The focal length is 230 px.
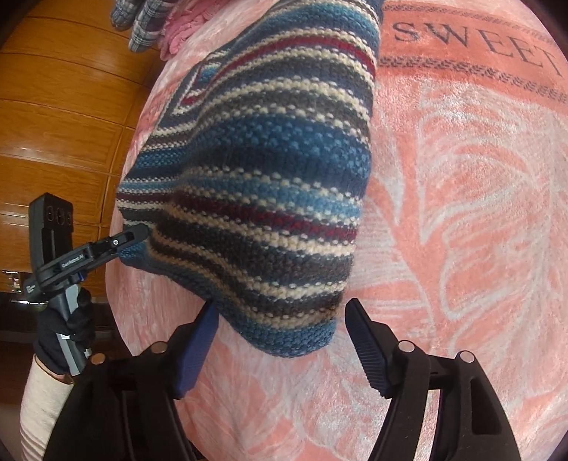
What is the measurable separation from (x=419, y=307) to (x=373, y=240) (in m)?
0.05

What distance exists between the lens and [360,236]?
0.14 meters

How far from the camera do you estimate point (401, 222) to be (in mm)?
130

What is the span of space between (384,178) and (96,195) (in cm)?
176.5

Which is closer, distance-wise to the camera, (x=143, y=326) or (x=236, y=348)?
(x=236, y=348)

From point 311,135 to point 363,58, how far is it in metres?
0.06

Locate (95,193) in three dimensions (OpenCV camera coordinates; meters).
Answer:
(-1.333, -0.286, 1.185)

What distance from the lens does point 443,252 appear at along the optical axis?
11.2 cm

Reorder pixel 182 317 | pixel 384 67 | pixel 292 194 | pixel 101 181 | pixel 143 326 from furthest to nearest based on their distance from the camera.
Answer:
pixel 101 181
pixel 143 326
pixel 182 317
pixel 384 67
pixel 292 194

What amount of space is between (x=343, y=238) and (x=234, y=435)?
0.27 metres

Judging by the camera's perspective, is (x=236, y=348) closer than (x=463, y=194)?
No

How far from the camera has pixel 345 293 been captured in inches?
5.62

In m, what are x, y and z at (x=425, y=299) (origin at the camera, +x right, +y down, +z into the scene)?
(0.085, 0.040, 0.114)

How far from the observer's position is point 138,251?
0.696ft

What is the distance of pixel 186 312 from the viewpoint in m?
0.25

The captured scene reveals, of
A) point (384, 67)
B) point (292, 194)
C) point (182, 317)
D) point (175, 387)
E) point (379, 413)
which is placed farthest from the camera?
point (182, 317)

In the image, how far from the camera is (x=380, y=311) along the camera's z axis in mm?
129

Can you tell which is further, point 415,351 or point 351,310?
point 351,310

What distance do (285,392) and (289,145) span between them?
18.6cm

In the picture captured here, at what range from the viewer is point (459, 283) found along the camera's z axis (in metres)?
0.10

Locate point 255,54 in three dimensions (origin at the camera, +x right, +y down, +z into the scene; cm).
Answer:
(-1.6, -10.2, 10.1)

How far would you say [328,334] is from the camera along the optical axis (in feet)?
0.38
